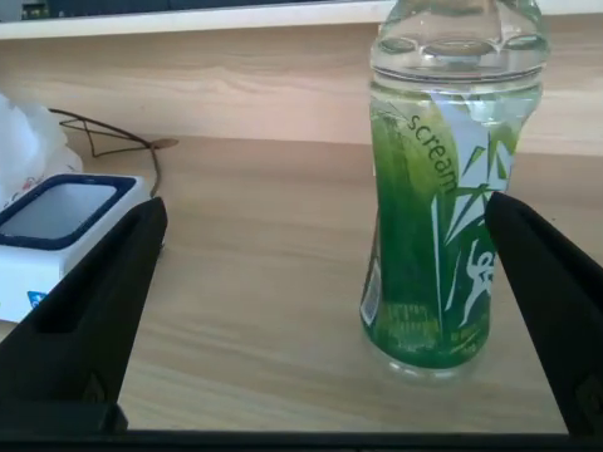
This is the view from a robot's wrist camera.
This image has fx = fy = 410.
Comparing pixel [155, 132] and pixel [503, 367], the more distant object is pixel [155, 132].
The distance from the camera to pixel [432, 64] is fourteen centimetres.
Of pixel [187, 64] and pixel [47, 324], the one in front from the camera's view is pixel [47, 324].
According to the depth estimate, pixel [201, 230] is thirty-nine centimetres from the camera.
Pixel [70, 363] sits seven centimetres from the camera.
